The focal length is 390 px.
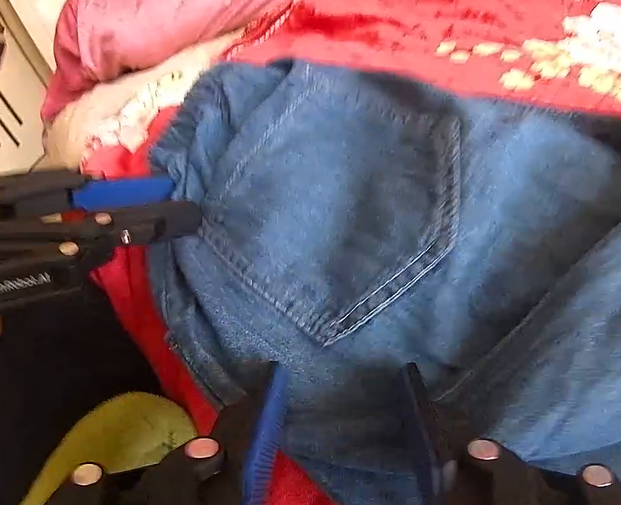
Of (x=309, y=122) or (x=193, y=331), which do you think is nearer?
(x=193, y=331)

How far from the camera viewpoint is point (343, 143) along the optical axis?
6.77 inches

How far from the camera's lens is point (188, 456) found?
0.239ft

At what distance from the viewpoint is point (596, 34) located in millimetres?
214

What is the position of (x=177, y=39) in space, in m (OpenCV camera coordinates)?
(-0.190, -0.300, 0.471)

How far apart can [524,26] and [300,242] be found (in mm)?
269

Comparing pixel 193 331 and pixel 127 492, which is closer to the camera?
pixel 127 492

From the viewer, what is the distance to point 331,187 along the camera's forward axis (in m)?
0.165

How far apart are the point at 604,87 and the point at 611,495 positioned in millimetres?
234

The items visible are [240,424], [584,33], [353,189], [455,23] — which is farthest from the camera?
[455,23]

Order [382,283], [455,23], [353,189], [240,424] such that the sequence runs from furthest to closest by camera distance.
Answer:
1. [455,23]
2. [353,189]
3. [382,283]
4. [240,424]

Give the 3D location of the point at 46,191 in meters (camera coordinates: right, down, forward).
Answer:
(-0.139, -0.034, 0.170)

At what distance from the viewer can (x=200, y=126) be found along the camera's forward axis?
7.79 inches

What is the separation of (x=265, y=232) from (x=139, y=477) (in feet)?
0.354

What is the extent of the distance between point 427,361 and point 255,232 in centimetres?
8.6

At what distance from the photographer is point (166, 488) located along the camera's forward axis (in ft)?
0.207

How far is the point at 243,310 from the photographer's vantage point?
0.468 ft

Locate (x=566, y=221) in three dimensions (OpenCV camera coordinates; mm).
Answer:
(91, -13, 119)

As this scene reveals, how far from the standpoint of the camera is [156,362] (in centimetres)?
17.3

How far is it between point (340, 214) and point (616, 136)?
5.15 inches

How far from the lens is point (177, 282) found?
0.526 ft

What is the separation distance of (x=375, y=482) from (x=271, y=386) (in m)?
0.043

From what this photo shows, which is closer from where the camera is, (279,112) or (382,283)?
(382,283)
